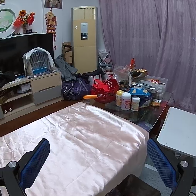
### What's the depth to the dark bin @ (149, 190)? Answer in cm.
38.8cm

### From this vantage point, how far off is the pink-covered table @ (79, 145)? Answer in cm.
46.5cm

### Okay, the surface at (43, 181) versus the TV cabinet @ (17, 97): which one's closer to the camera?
The surface at (43, 181)

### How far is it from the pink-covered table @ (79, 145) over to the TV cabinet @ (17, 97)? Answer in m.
1.404m

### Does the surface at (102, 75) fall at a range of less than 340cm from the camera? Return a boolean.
True

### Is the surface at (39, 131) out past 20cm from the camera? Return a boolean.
True

